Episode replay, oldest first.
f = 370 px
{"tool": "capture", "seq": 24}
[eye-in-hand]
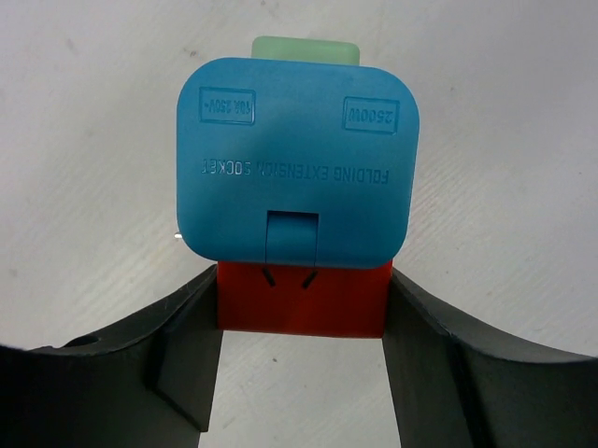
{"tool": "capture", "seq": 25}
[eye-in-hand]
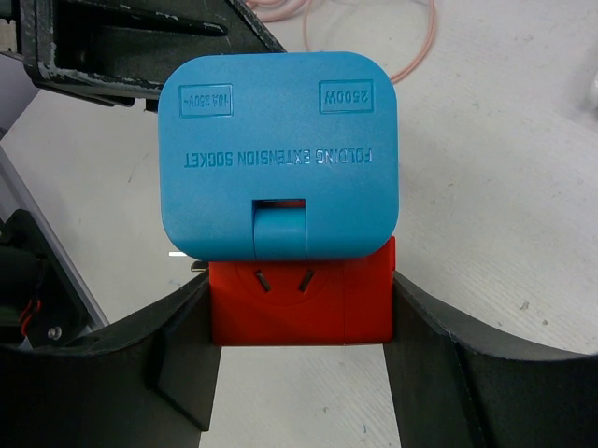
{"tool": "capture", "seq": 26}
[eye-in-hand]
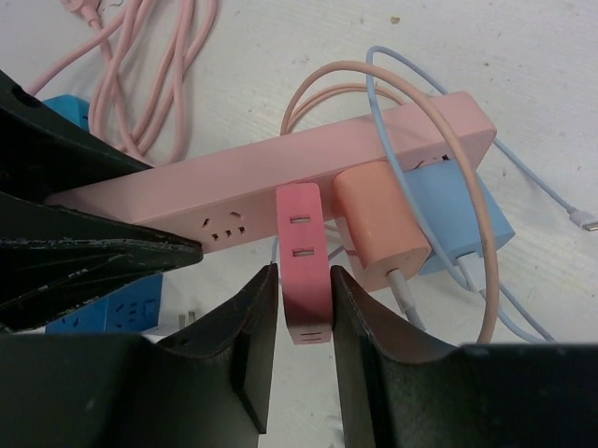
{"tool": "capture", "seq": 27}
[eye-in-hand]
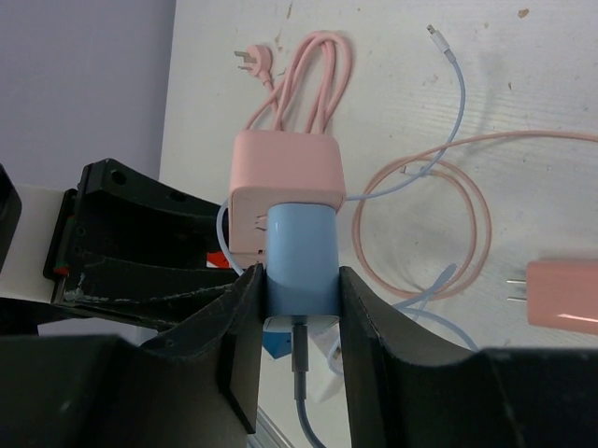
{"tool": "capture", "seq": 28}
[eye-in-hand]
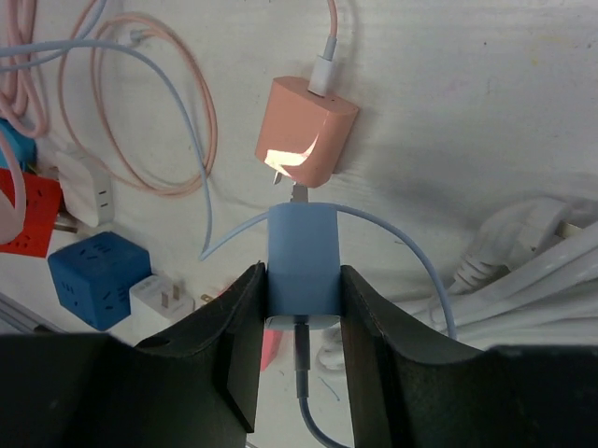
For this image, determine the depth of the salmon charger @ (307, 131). approximately 17.4 cm
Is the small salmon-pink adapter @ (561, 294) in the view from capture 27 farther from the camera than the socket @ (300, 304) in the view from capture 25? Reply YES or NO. YES
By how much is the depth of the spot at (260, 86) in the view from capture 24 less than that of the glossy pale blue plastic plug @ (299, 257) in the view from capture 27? 4.0 cm
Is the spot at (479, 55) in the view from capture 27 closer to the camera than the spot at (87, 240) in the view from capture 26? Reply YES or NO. NO
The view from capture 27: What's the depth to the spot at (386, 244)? approximately 34.0 cm
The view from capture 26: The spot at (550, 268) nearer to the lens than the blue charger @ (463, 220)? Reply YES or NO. NO
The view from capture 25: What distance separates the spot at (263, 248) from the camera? approximately 9.8 cm
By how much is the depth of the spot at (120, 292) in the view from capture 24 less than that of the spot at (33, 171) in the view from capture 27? 39.6 cm
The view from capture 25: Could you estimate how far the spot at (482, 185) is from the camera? approximately 27.7 cm
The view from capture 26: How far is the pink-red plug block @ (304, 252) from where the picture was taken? approximately 12.8 cm
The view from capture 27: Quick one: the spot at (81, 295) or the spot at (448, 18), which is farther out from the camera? the spot at (448, 18)
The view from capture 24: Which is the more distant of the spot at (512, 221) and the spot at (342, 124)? the spot at (512, 221)
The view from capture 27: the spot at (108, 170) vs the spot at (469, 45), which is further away the spot at (469, 45)
